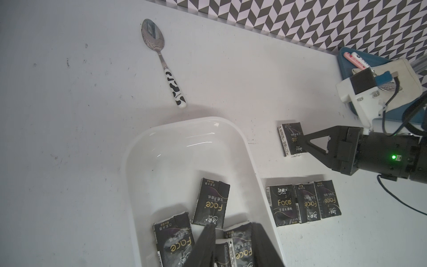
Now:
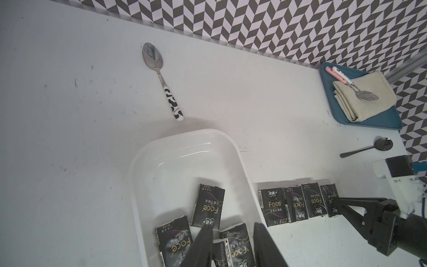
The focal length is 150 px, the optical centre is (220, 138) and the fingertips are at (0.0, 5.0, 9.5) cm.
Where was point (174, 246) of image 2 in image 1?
[173, 246]
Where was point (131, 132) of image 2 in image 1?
[129, 119]
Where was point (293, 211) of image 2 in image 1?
[304, 210]
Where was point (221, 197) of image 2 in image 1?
[226, 193]
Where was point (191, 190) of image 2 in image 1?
[193, 184]
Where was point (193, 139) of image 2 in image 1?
[196, 128]
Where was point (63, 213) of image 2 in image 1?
[54, 206]
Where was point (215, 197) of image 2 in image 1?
[219, 193]
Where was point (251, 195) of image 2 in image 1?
[260, 191]
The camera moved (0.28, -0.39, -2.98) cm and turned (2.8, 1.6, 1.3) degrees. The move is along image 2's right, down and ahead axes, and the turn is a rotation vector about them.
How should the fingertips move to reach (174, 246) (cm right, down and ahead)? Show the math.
Match in image 1: (173, 246)
Lens distortion: small
Corrected for the turn = (173, 246) rotated by (-2.8, -1.6, -1.3) degrees = (169, 260)
Shift in y = 260 - 246 = 14 px
Pixels from centre = 260 - 138 = 122 px
Depth = (focal length * move down - pixels from centre * move ahead) / shift = (150 * (-0.39) - 122 * (-2.98)) / 14 = (-58.5 - (-363.56)) / 14 = 305.06 / 14 = 21.8 cm
Right of the camera: about -6.8 cm
Down from the camera: about 14.8 cm
From the fingertips = (right, down, depth) - fingertips = (-6.8, 14.8, 21.8) - (0.0, 5.0, 9.5) = (-6.8, 9.8, 12.3) cm
Would the fingertips close on that exact spot? no
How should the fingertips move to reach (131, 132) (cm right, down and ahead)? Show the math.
Match in image 1: (129, 119)
Lens distortion: small
Corrected for the turn = (129, 119) rotated by (-2.8, -1.6, -1.3) degrees = (123, 128)
Shift in x = 123 - 131 = -8 px, too small to triangulate
Estimated depth: about 28.2 cm
Right of the camera = (x - centre x) * depth / focal length = (131 - 220) * 28.2 / 150 = -16.7 cm
Down from the camera = (y - centre y) * depth / focal length = (132 - 138) * 28.2 / 150 = -1.1 cm
From the fingertips = (right, down, depth) - fingertips = (-16.7, -1.1, 28.2) - (0.0, 5.0, 9.5) = (-16.7, -6.1, 18.7) cm
Would the fingertips close on that exact spot? no
